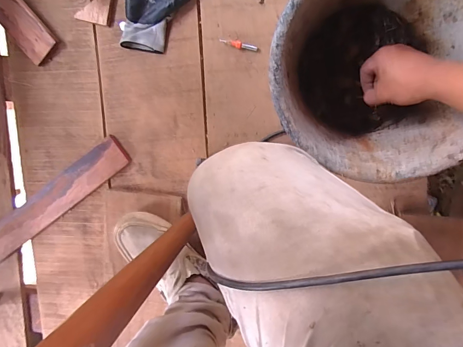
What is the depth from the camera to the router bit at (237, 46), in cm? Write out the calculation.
Edge pixels: (220, 39), (258, 51)
Physical size across the line of sight ≈ 7.0 cm
Size in pixels = √((258 - 220)² + (51 - 39)²) = 40 px
Focal length ≈ 330 px
Depth = focal length × physical size / size in pixels = 330 × 7.0 / 40 = 57.8 cm
